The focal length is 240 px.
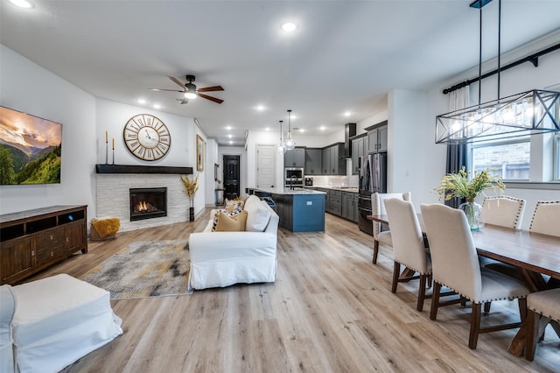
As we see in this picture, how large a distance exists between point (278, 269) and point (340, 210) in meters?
4.45

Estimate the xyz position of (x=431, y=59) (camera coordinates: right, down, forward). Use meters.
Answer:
(2.16, -1.81, 3.44)

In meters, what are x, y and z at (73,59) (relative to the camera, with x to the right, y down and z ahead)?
(-2.95, -1.80, 3.45)

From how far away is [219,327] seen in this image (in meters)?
2.03

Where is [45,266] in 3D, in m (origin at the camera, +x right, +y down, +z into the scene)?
(-3.04, 1.04, 3.13)

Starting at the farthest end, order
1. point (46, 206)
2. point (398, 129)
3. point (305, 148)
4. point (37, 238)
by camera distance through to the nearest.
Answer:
point (305, 148)
point (398, 129)
point (46, 206)
point (37, 238)

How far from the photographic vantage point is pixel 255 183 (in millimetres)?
8500

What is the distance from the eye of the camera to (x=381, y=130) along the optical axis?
533 centimetres

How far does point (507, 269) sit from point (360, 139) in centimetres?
486

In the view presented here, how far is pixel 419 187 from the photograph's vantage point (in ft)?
15.9

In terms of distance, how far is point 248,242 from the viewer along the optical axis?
107 inches

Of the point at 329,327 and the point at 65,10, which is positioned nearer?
the point at 329,327

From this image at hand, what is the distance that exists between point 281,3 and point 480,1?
6.23 feet

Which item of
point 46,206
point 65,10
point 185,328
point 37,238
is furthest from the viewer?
point 46,206

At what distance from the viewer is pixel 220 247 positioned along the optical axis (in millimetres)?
2648

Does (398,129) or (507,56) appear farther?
(398,129)

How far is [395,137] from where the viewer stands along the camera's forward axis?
4.75 metres

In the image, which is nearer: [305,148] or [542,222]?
[542,222]

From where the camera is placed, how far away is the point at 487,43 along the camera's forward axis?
3025 millimetres

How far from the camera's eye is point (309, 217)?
18.1ft

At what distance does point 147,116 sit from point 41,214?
11.3 feet

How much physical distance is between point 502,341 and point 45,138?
225 inches

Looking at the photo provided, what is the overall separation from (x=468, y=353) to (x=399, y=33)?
3.17m
